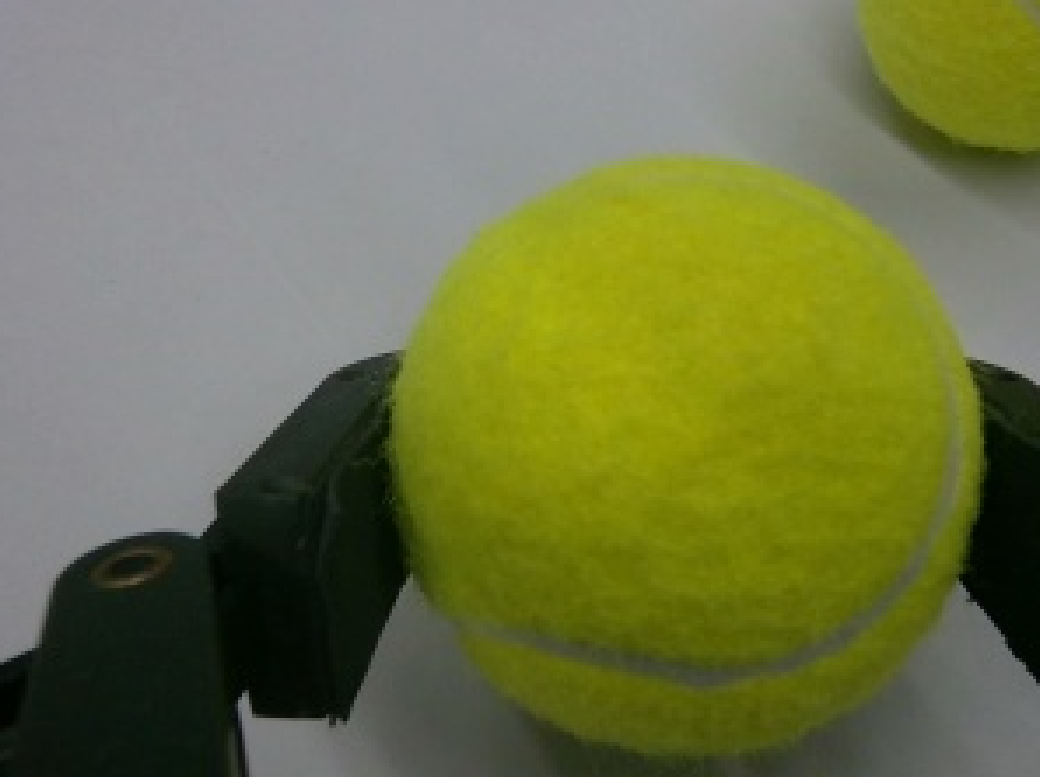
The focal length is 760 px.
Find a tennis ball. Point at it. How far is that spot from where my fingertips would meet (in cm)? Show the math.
Where the fingertips would meet: at (664, 400), depth ~ 11.2 cm
Tennis ball: at (684, 442), depth ~ 6.4 cm
Forward = object depth - fingertip depth = 6.4 - 11.2 = -4.8 cm
Right of the fingertips ~ -0.2 cm
Down from the fingertips ~ 0.1 cm
Total distance = sqrt(forward**2 + right**2 + down**2) = sqrt((-4.8)**2 + (-0.2)**2 + 0.1**2) = 4.8 cm
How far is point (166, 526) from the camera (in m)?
0.118
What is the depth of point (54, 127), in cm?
15.3
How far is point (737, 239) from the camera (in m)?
0.071
